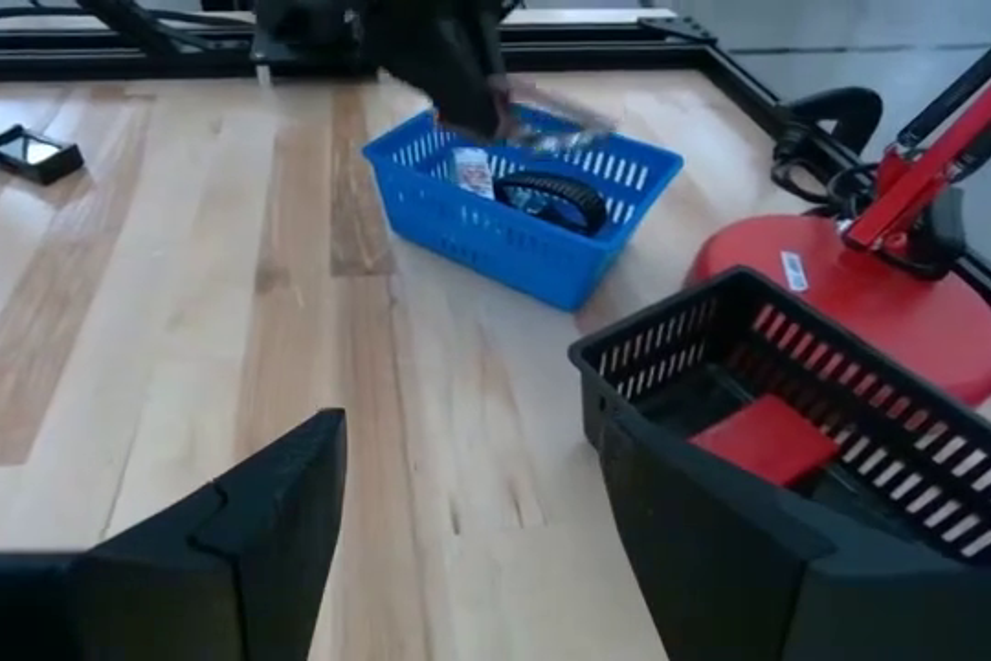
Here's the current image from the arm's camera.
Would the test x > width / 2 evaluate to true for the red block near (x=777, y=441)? Yes.
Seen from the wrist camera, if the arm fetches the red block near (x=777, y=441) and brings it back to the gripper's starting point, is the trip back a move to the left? Yes.
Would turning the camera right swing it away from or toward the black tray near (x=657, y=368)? Toward.
